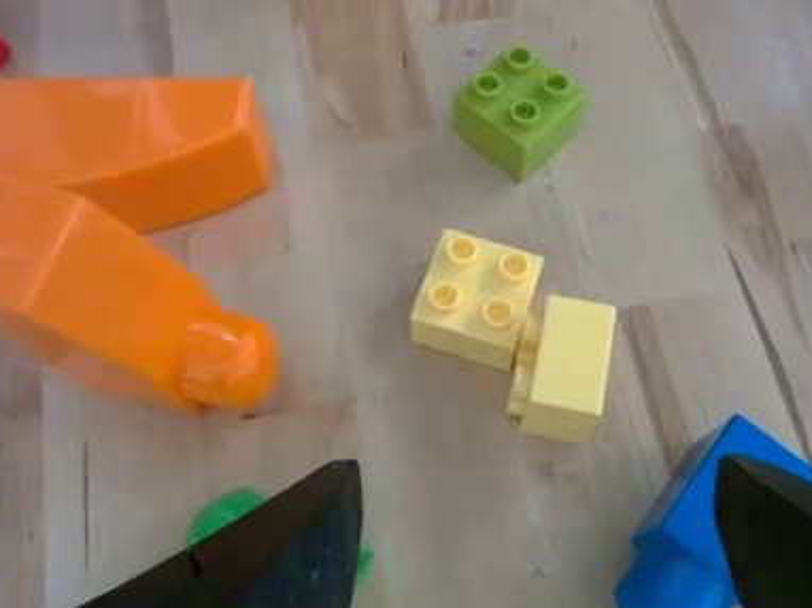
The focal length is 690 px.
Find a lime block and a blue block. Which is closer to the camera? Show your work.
Lime block: at (521, 96), depth ≈ 22.7 cm
Blue block: at (706, 564), depth ≈ 16.7 cm
Depths: 16.7 < 22.7
Closer: blue block
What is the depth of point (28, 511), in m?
0.19
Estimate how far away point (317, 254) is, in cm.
22.5
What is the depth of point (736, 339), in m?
0.22
